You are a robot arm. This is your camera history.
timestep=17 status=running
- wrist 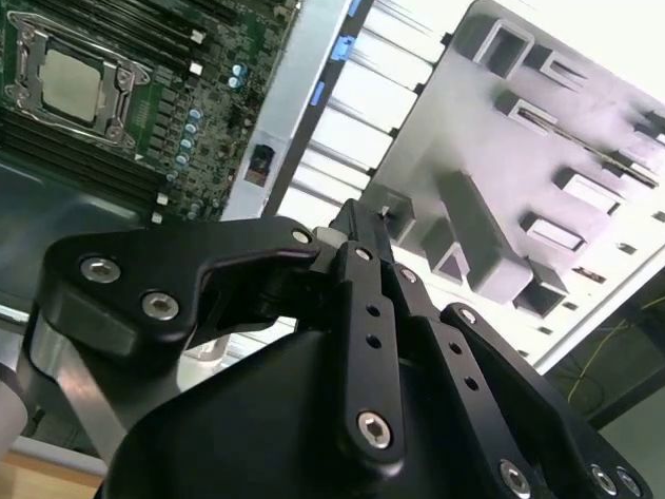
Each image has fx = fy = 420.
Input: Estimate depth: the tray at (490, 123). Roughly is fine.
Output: ~34 cm
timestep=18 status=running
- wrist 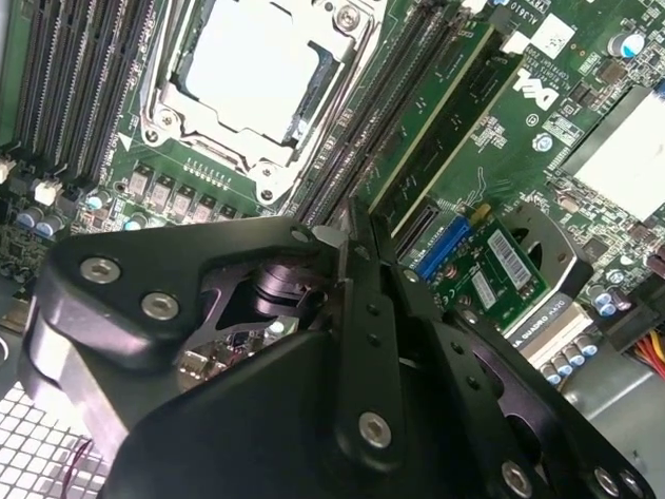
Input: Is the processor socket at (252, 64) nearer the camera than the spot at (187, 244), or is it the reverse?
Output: The spot at (187, 244)
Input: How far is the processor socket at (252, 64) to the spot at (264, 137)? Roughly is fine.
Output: ~3 cm
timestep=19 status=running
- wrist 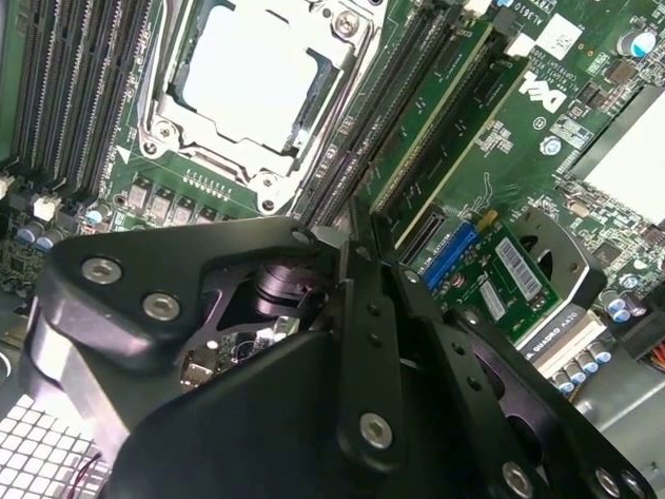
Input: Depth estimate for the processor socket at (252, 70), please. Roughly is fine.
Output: ~15 cm
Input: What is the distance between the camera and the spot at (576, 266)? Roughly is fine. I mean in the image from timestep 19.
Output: ~13 cm
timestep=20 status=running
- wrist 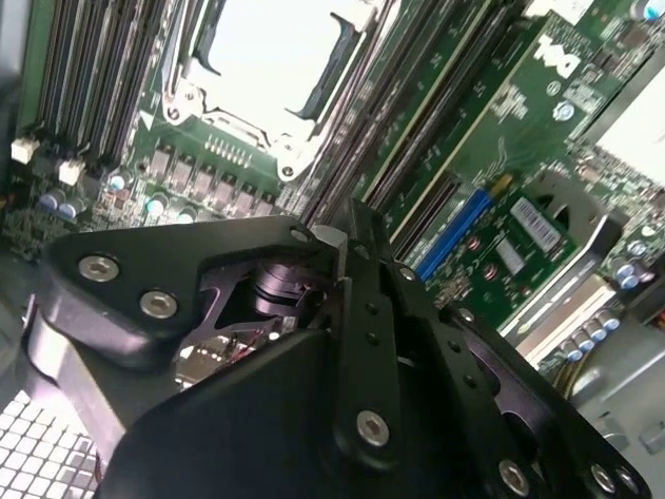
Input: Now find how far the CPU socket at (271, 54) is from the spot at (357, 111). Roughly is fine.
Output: ~4 cm
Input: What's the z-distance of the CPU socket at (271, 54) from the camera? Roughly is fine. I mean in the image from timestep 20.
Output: ~16 cm
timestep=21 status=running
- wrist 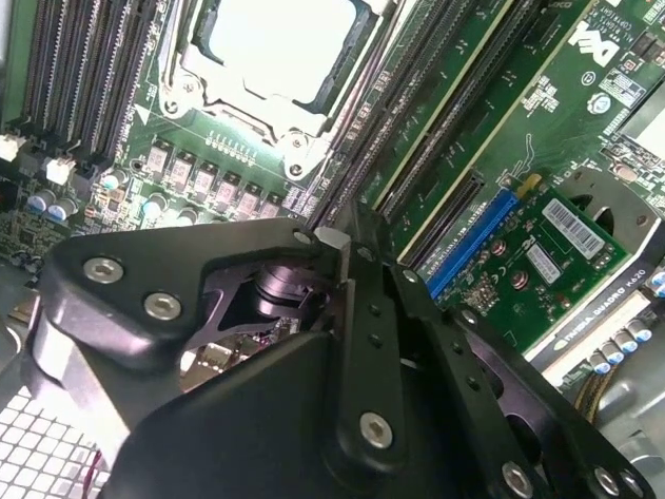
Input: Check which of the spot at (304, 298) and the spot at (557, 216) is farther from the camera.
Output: The spot at (557, 216)
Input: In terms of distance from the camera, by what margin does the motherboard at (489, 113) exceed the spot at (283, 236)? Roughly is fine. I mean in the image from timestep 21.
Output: ~3 cm
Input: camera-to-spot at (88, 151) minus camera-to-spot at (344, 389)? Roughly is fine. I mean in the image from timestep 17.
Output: ~28 cm
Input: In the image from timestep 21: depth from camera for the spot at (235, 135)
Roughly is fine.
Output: ~17 cm
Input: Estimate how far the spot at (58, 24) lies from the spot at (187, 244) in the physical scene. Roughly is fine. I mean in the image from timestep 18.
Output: ~13 cm
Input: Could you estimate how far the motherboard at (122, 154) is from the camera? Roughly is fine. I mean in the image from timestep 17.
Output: ~35 cm
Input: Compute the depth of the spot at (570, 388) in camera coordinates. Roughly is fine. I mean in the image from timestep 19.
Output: ~24 cm
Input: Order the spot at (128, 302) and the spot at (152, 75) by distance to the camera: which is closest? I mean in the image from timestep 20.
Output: The spot at (128, 302)
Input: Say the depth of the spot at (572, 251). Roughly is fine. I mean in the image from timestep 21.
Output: ~14 cm
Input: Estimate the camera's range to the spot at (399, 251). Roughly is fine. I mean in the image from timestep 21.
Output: ~18 cm
